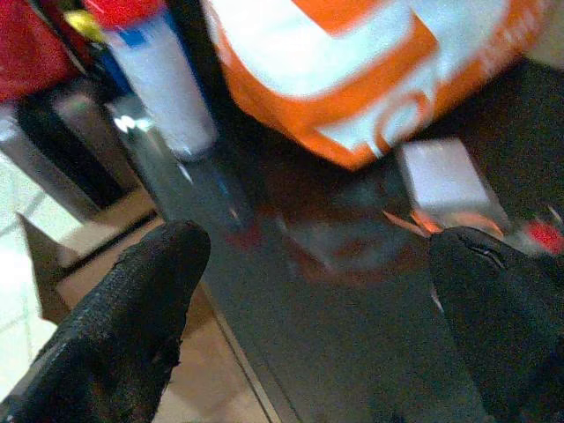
Depth to the spot at pixel (83, 263), please. Reply in plain English. The camera sees the spot at pixel (83, 263) at a depth of 78.0 centimetres.
how far away is the spot at pixel (382, 114) from the camera in this shot
Reply in plain English. In camera coordinates, the spot at pixel (382, 114) has a depth of 28.6 centimetres.
Tell me the distance from the camera to the spot at pixel (287, 44). Reply in plain English. In camera coordinates, the spot at pixel (287, 44) has a depth of 24.3 centimetres.
distance camera the spot at pixel (68, 99)
Reply in plain English. Seen from the camera, the spot at pixel (68, 99) lies at a depth of 76.4 centimetres.
How much is the distance from the spot at pixel (156, 260) to the spot at pixel (287, 44)? Reply in plain English. The spot at pixel (156, 260) and the spot at pixel (287, 44) sit about 21.2 centimetres from each other.
